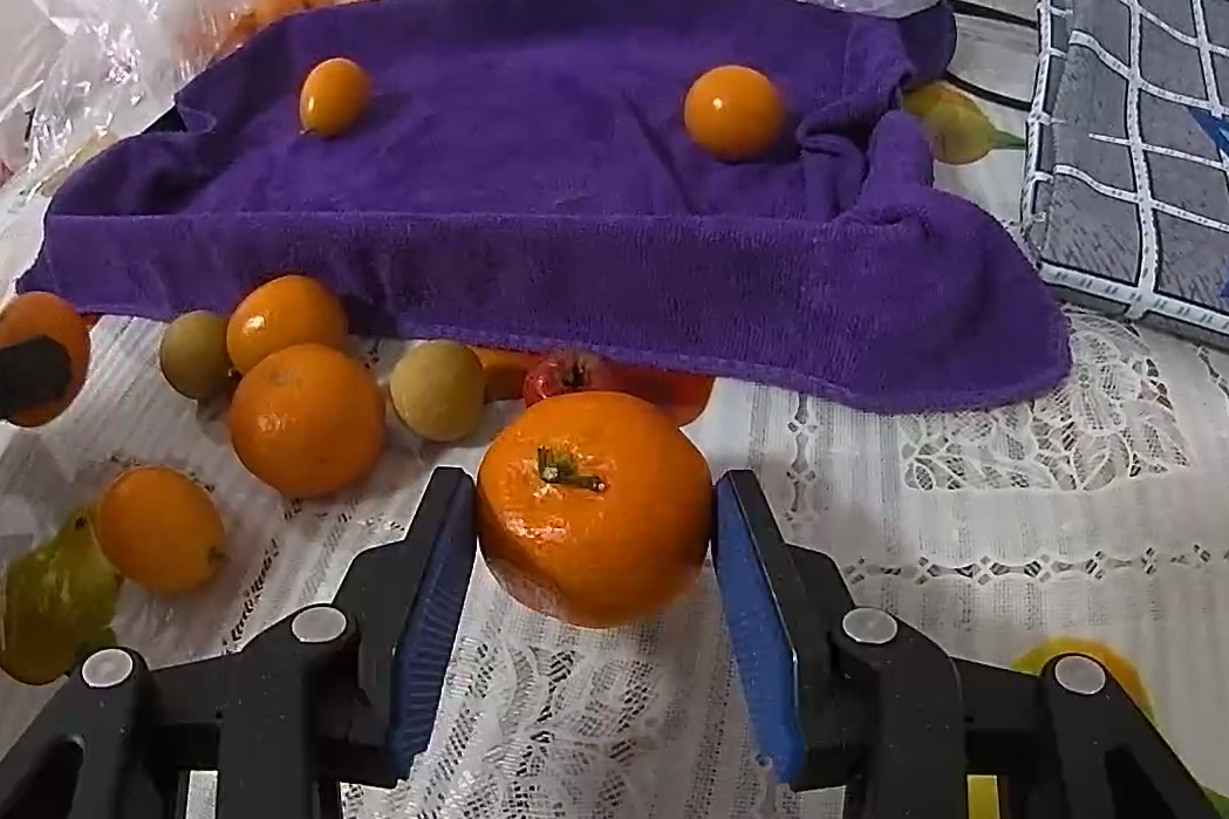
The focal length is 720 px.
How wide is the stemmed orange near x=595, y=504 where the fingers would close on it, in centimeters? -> The span of the stemmed orange near x=595, y=504 from edge to edge is 3.8 centimeters.
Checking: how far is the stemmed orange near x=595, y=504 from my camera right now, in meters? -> Looking through the camera, the stemmed orange near x=595, y=504 is about 0.102 meters away.
